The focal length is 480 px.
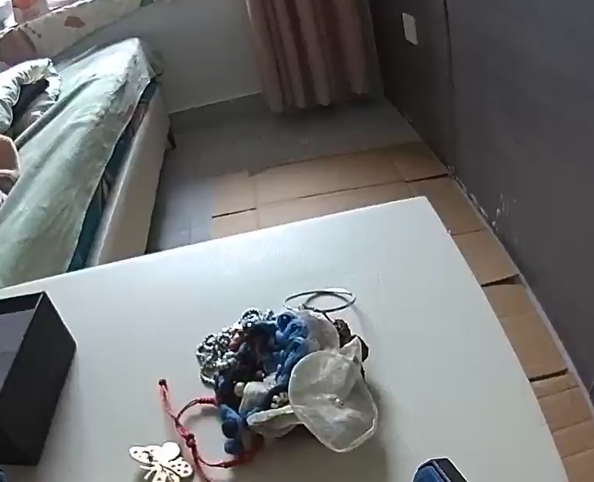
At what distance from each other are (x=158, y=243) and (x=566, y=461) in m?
1.079

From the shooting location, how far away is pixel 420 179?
51.27 inches

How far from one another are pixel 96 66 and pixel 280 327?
1251 millimetres

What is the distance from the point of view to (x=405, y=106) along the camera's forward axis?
1.588m

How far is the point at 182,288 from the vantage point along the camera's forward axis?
0.383 m

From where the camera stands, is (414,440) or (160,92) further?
(160,92)

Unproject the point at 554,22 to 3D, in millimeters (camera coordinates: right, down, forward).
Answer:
(412, -354, 626)

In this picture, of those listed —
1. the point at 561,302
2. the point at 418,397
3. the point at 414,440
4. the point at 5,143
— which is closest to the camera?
the point at 414,440

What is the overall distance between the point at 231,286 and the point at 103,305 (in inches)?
4.41

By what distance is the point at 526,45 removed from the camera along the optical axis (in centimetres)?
73.1

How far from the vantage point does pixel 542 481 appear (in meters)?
0.205

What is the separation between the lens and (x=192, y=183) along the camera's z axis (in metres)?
1.506

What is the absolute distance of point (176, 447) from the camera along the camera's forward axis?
26.2 centimetres

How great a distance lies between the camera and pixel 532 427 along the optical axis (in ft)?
0.762

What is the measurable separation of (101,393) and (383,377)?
0.192 metres

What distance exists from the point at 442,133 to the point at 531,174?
49.0 centimetres

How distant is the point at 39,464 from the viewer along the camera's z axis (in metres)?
0.258

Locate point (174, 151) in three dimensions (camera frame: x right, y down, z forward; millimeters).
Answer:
(-437, -337, 1725)

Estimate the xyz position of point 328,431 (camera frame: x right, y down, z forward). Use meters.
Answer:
(0.017, 0.092, 0.223)

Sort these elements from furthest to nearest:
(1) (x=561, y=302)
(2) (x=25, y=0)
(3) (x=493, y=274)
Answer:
(2) (x=25, y=0) > (3) (x=493, y=274) > (1) (x=561, y=302)

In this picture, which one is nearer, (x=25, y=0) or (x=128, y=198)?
(x=128, y=198)

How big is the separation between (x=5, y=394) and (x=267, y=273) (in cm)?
21.6

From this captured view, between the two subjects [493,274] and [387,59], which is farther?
[387,59]
